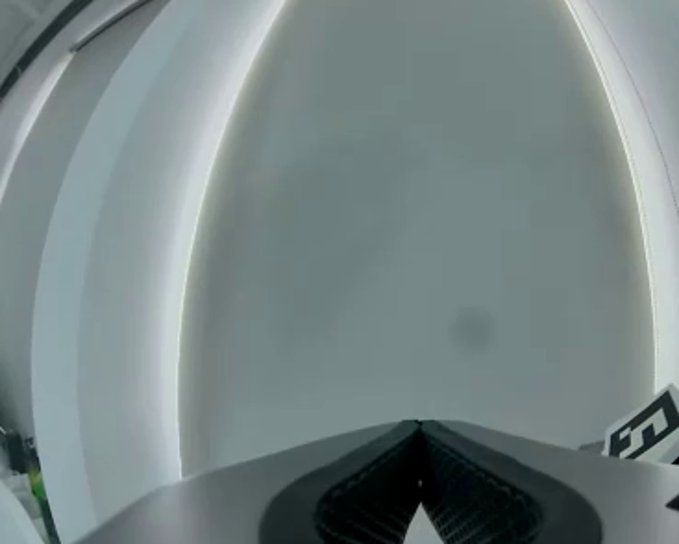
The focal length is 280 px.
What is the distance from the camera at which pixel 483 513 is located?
0.057 metres

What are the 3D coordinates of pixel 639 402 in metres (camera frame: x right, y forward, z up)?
(0.397, 0.216, -0.181)

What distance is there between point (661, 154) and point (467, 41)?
1.358ft

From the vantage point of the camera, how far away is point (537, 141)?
1.127ft

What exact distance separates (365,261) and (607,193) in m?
0.388

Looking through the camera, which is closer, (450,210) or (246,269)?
(450,210)

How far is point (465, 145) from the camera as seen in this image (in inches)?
14.99

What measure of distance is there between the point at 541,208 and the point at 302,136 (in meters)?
0.411

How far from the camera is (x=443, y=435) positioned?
0.084 meters

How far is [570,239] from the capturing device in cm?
30.0

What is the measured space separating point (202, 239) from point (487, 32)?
2.250 ft

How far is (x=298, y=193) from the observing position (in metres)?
0.457

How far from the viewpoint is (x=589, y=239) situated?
0.290 metres

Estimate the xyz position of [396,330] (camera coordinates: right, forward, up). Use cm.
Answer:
(7.4, 35.8, -7.7)

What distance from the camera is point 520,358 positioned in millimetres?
294

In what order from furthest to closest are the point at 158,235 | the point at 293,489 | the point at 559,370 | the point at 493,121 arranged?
the point at 158,235 > the point at 493,121 > the point at 559,370 > the point at 293,489

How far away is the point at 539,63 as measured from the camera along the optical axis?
1.218 ft

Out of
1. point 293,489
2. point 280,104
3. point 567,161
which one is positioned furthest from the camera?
point 280,104

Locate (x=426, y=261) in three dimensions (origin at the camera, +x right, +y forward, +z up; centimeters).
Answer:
(11.6, 36.3, 1.5)

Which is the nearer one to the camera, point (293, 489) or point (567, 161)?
point (293, 489)

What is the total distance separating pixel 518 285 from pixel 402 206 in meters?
0.199

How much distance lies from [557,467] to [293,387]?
383mm

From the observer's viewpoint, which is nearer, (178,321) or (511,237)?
(511,237)
